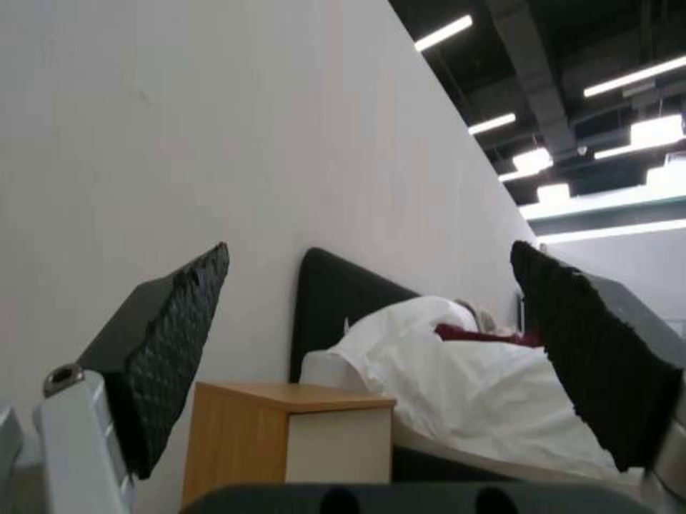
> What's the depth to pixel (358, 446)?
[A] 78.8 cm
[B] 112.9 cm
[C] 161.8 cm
A
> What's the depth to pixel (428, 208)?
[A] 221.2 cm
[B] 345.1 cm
A
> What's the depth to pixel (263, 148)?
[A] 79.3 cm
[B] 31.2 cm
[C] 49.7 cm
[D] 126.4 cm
D
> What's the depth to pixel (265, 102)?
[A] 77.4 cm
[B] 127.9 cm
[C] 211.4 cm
B
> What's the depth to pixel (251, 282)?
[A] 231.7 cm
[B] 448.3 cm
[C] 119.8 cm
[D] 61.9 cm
C
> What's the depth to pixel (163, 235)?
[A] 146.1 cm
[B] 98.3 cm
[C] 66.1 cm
B
